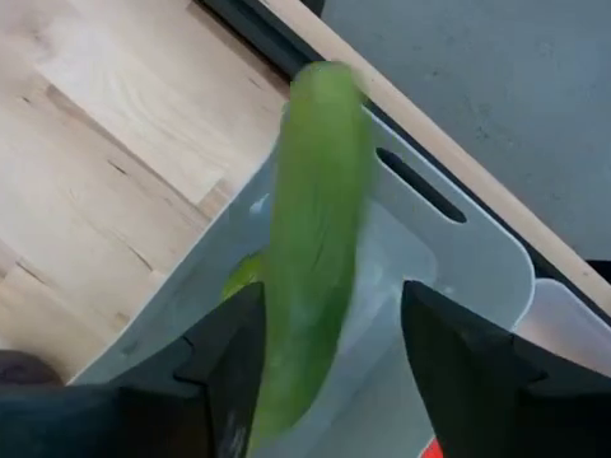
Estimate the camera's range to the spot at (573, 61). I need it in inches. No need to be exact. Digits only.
48
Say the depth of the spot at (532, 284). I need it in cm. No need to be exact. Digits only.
19
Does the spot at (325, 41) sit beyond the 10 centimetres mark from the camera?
Yes.
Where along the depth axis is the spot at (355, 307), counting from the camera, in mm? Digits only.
259
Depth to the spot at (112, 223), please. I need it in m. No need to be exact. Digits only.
0.24
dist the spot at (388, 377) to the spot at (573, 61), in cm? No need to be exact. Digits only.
134
